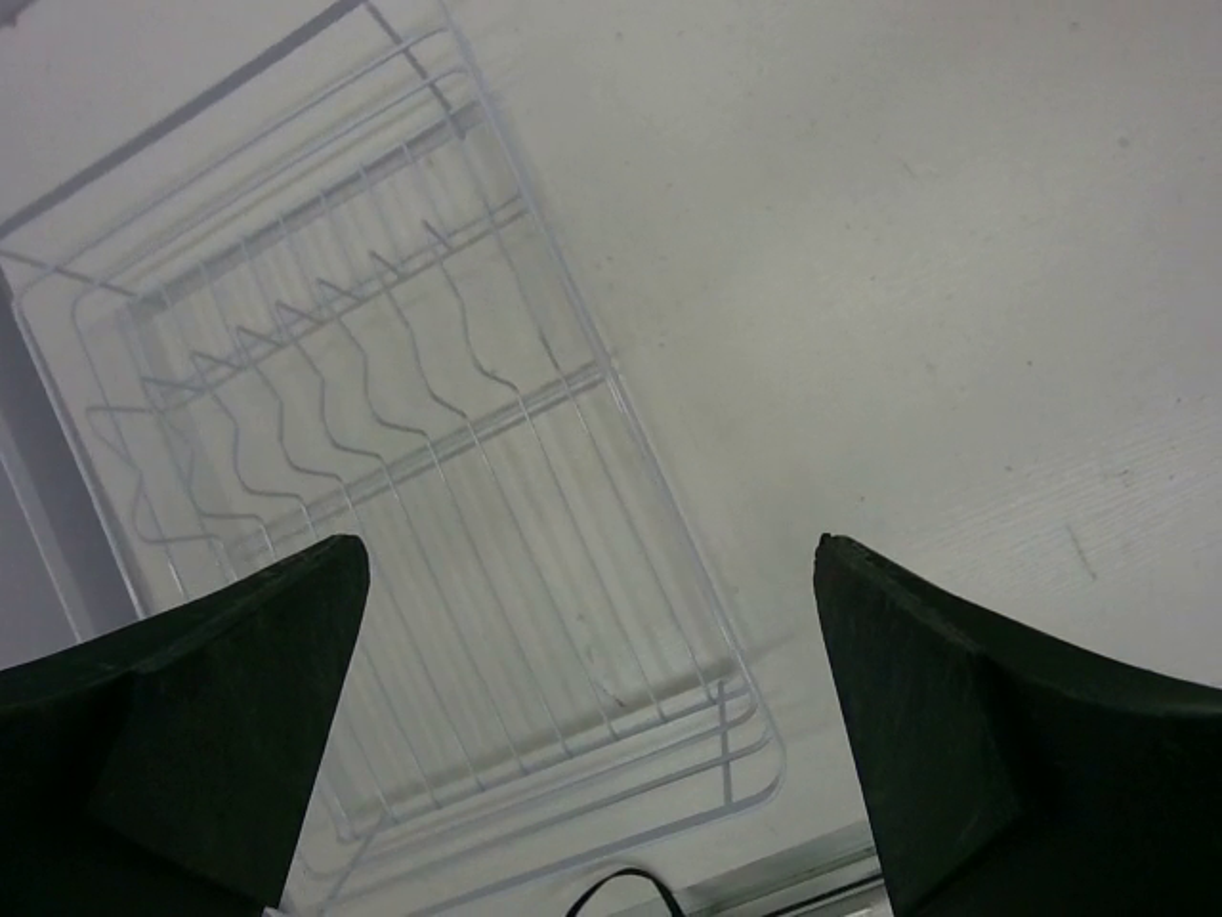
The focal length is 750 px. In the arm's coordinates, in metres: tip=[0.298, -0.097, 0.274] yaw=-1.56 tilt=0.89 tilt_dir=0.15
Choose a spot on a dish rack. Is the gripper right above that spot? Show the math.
Dish rack: at (333, 333)
Spot straight below the gripper: (690, 493)
Gap right in the picture ≈ -0.219 m
Gap up in the picture ≈ 0.096 m
Picture right, in the arm's axes = (cos(yaw), sin(yaw)) = (cos(-1.56), sin(-1.56)) = (0.011, -1.000)
Picture up, in the arm's axes = (-sin(yaw), cos(yaw)) = (1.000, 0.011)
Move = gap right × picture right + gap up × picture up = -0.219 × (0.011, -1.000) + 0.096 × (1.000, 0.011) = (0.094, 0.220) m
Target = tip + move = (0.298, -0.097) + (0.094, 0.220) = (0.392, 0.123) m
Distance to move = √(0.094² + 0.220²) = 0.239 m
Lined up (within 0.02 m)? 0.239 ≥ 0.02, so no
